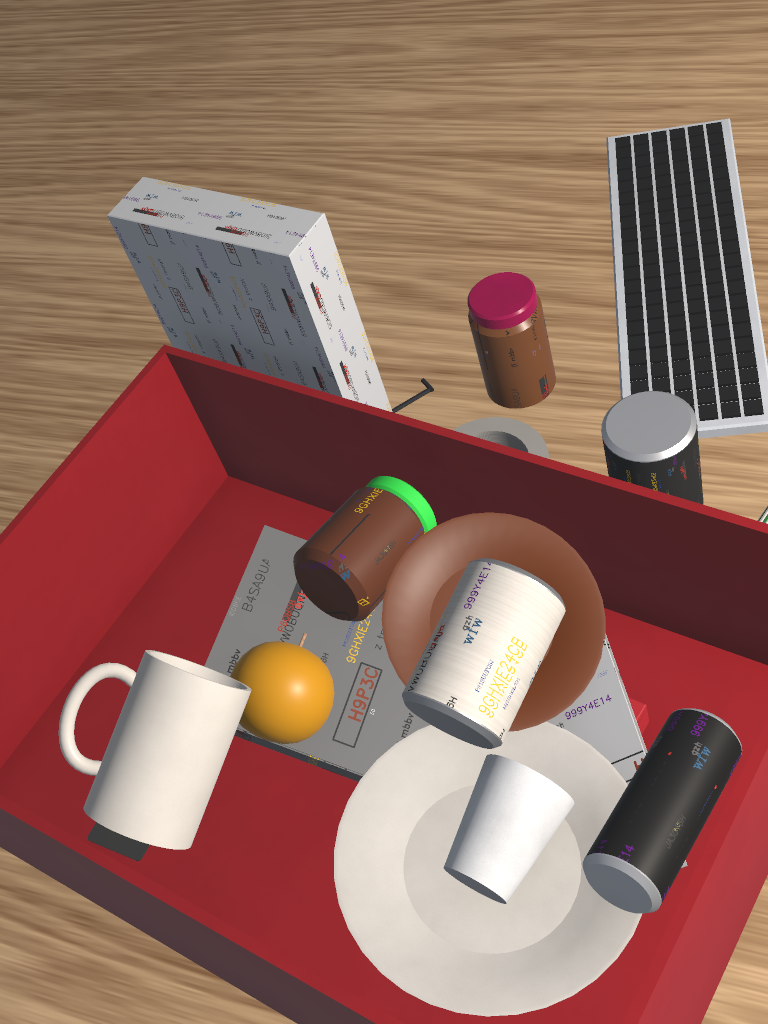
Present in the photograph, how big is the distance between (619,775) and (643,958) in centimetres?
12.2

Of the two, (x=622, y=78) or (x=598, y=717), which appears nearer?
(x=598, y=717)

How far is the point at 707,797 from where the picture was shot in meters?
0.837

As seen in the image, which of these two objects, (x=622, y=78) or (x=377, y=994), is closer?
(x=377, y=994)

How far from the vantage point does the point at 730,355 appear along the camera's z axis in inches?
46.57

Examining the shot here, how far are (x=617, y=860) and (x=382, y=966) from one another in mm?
166

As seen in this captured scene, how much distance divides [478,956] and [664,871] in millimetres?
137

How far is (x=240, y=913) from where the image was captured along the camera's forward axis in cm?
97.5

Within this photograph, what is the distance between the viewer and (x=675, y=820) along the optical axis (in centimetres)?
81.7

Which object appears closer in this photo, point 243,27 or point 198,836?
point 198,836

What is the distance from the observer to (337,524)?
38.34 inches

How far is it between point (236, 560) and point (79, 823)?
26.9cm

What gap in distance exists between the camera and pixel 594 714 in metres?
0.922

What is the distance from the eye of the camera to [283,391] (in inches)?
42.28

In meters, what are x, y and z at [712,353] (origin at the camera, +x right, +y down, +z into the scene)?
(0.297, -0.143, 1.194)

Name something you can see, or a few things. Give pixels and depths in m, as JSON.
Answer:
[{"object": "jar", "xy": [361, 547], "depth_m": 0.959}, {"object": "keyboard", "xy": [686, 276], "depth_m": 1.258}]

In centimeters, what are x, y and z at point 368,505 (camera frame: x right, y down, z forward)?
(-1.2, -0.5, 98.3)

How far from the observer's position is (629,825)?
81.4 centimetres
